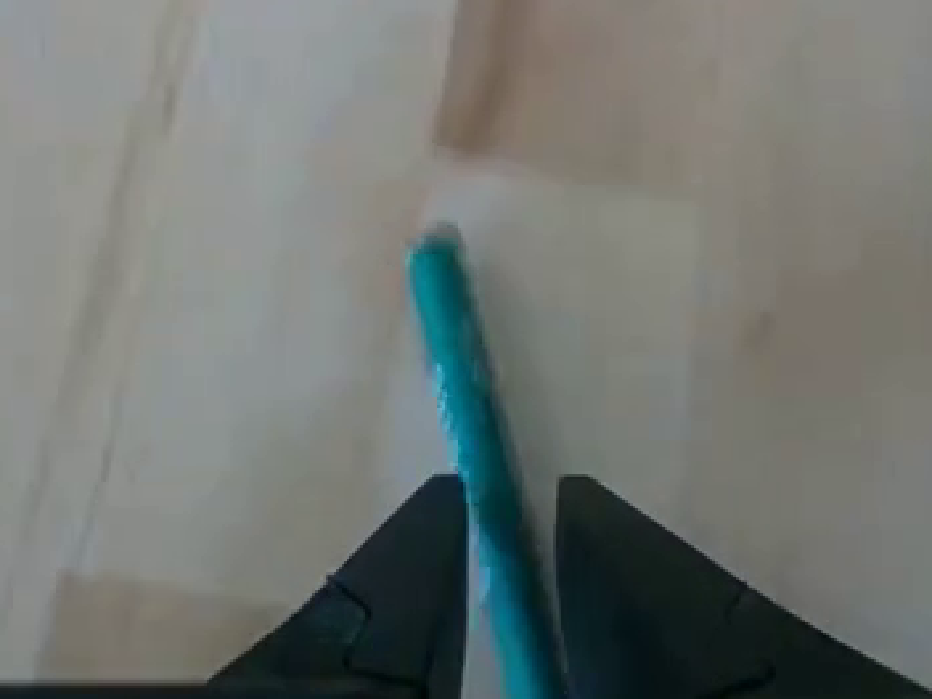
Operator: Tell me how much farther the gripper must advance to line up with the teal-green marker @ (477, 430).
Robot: 17 millimeters
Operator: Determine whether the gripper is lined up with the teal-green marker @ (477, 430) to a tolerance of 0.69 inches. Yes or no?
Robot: yes
